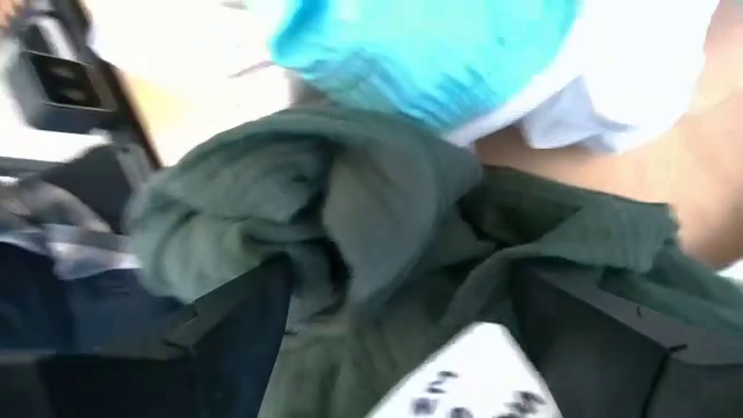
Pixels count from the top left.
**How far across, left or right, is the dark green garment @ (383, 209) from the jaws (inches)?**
Left by 0.3 inches

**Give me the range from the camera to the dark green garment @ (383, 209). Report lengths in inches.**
4.0 inches

